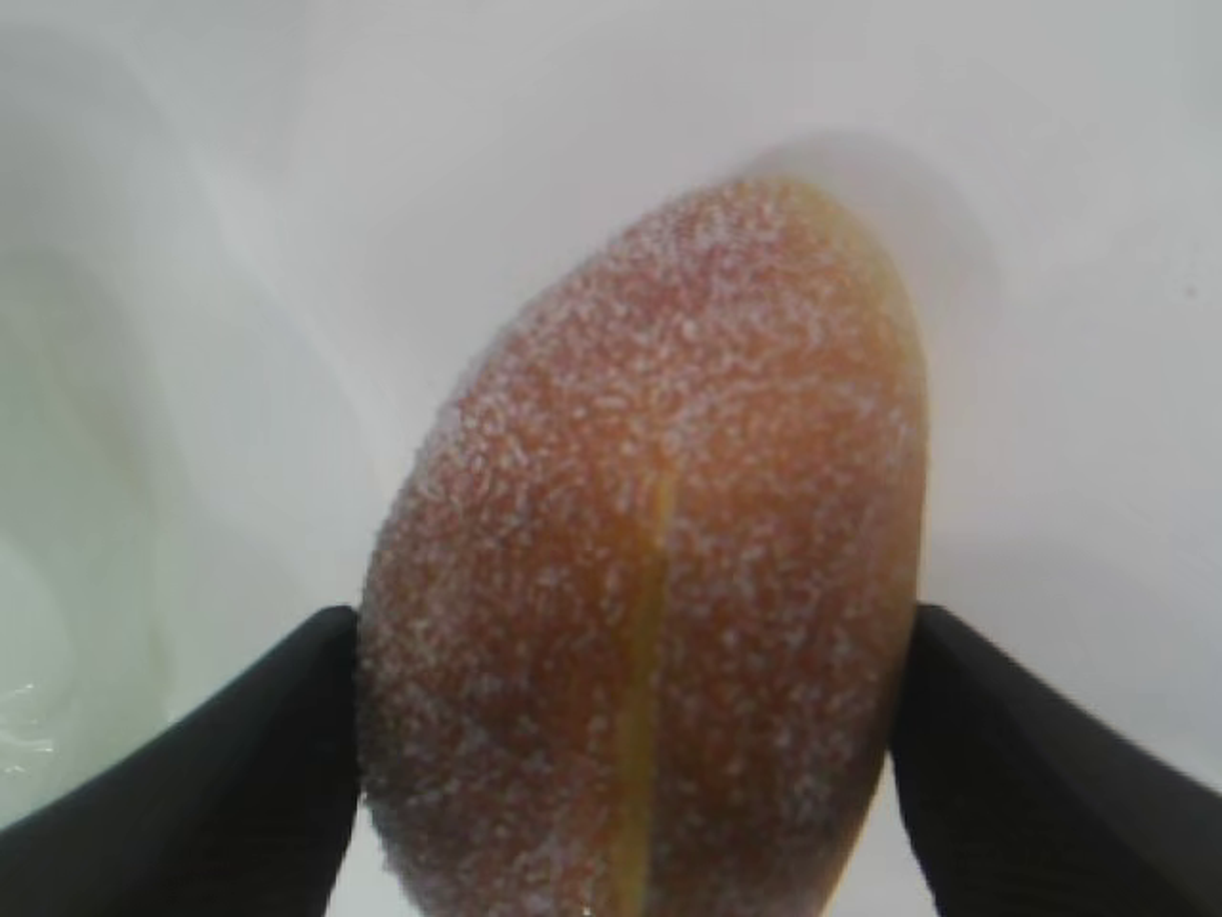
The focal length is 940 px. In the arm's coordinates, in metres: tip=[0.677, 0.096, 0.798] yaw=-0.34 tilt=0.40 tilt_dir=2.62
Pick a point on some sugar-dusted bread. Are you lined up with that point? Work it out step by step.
Sugar-dusted bread: pixel (650, 575)
Where the gripper would land: (631, 674)
Error right in the picture ≈ 0.012 m
Error up in the picture ≈ 0.027 m
Picture right, in the arm's axes = (cos(yaw), sin(yaw)) = (cos(-0.34), sin(-0.34)) = (0.943, -0.333)
Picture up, in the arm's axes = (-sin(yaw), cos(yaw)) = (0.333, 0.943)
Move = error right × picture right + error up × picture up = 0.012 × (0.943, -0.333) + 0.027 × (0.333, 0.943) = (0.020, 0.021) m
New position = tip + move = (0.677, 0.096) + (0.020, 0.021) = (0.697, 0.117) m
Distance to move = √(0.020² + 0.021²) = 0.029 m
Lined up (within 0.02 m)? 0.029 ≥ 0.02, so no
